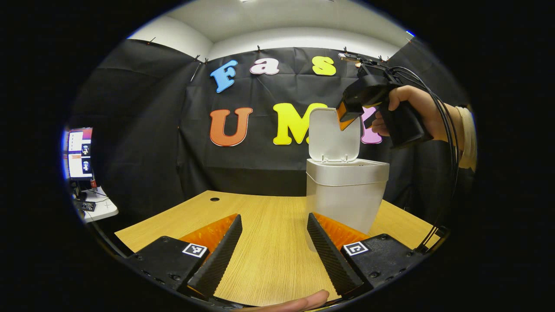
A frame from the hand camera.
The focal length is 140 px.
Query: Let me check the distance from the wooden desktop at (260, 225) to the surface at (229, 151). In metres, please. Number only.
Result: 0.57
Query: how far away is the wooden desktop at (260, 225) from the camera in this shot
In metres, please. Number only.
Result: 0.42
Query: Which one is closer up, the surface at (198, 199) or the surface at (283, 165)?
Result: surface at (198, 199)
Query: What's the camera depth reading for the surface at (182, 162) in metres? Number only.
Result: 0.82
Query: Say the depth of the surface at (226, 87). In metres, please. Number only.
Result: 0.84
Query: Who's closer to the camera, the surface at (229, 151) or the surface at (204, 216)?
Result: surface at (204, 216)
